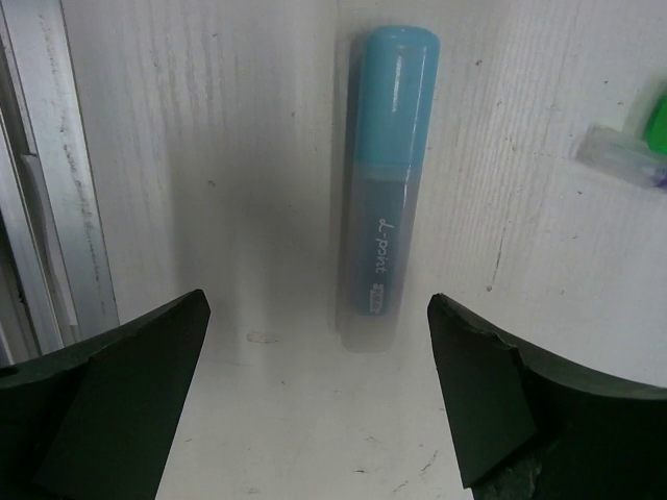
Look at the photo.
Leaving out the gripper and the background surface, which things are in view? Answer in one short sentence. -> There is a blue-capped marker, a partly visible clear object with a purple bit, a green item at the right edge, and silvery strips on the left.
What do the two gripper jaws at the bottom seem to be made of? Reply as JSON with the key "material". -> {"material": "dark plastic or rubber"}
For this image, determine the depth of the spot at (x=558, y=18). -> 13.7cm
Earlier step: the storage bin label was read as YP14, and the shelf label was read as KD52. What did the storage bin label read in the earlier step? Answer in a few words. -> It read YP14.
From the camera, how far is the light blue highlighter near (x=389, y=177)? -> 14.0cm
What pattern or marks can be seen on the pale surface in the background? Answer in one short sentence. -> It has faint grain-like lines and scattered small dark specks and scuffs.
